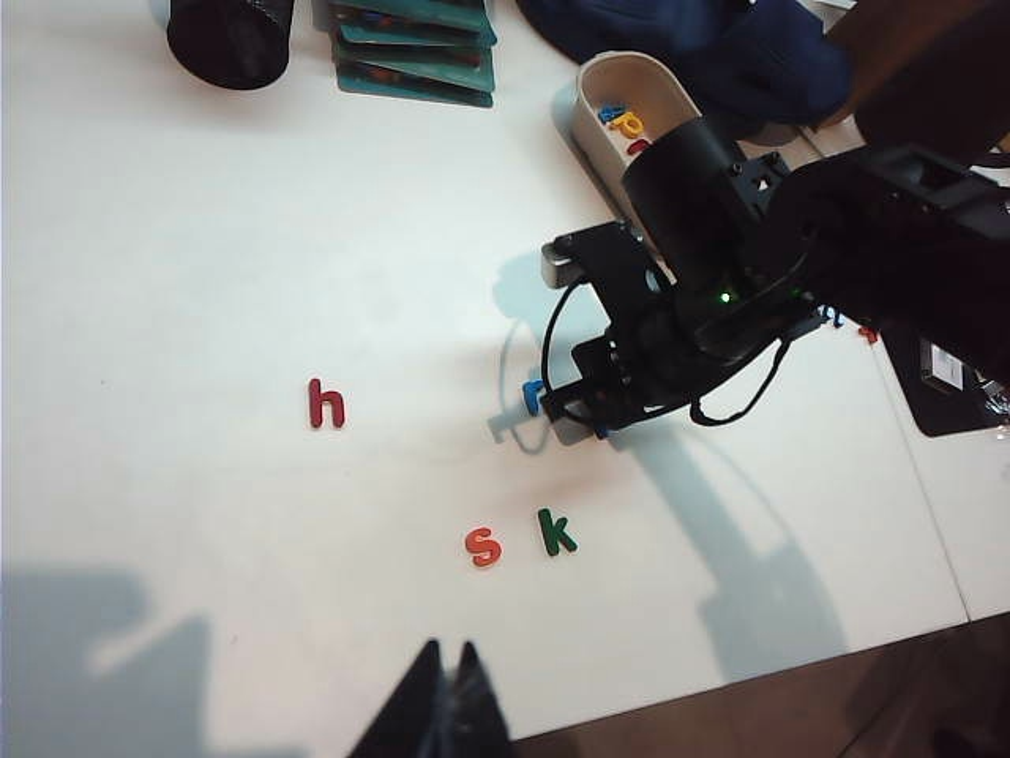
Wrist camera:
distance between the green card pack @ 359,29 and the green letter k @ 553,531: 0.402 metres.
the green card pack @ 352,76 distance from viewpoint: 0.564 metres.
